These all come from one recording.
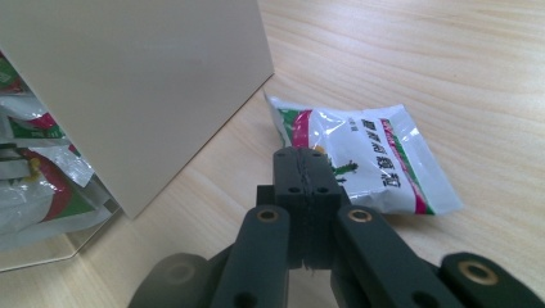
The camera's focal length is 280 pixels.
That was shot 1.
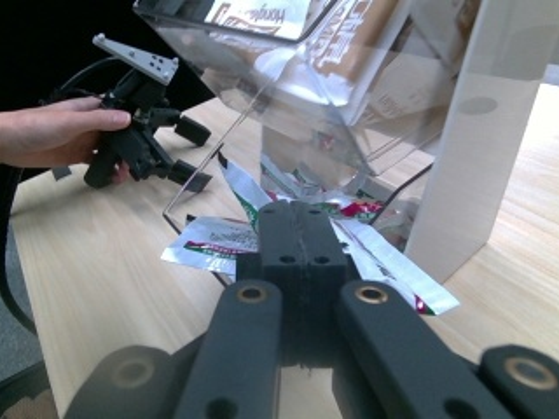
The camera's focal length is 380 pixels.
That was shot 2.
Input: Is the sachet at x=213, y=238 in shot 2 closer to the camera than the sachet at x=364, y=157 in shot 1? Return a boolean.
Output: false
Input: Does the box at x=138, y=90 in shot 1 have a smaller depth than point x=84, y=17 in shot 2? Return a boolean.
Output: true
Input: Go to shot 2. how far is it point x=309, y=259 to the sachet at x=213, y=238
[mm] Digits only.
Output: 152
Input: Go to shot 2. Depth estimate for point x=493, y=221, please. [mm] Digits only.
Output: 285
